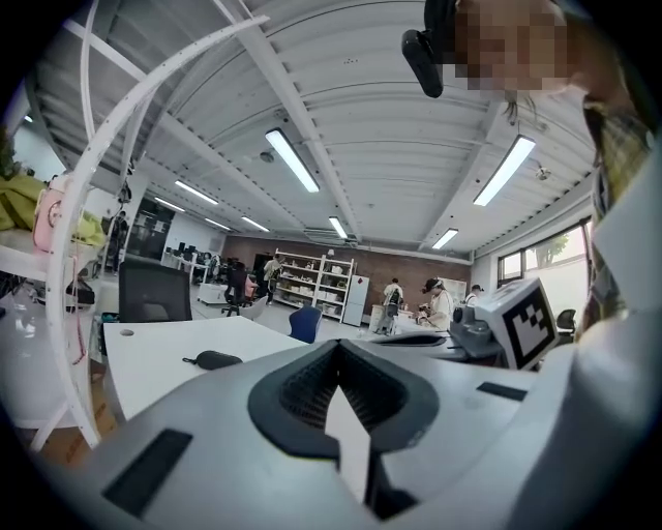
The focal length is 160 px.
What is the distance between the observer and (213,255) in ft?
17.19

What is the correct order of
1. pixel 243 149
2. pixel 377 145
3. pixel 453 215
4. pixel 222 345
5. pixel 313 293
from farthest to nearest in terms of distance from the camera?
pixel 313 293 → pixel 453 215 → pixel 243 149 → pixel 377 145 → pixel 222 345

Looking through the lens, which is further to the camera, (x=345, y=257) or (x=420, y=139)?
(x=345, y=257)

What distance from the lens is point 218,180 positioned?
313.1cm

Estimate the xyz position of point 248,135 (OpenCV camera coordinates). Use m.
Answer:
(-1.302, -1.957, 1.799)

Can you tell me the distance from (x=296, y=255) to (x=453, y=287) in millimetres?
5382

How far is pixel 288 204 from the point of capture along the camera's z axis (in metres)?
4.01

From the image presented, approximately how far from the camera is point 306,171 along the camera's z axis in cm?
205.5

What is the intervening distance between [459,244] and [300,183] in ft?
15.34

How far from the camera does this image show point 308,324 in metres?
1.61

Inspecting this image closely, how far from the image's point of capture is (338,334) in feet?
12.06

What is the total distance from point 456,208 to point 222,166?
181.92 inches

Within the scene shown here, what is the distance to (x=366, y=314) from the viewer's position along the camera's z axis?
15.922ft

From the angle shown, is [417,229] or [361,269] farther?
[361,269]

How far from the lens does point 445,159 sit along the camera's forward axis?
1624mm

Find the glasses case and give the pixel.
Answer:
(212, 359)

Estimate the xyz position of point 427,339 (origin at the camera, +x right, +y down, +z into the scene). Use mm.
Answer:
(113, 92, 161)

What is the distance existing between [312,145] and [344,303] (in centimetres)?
420.0
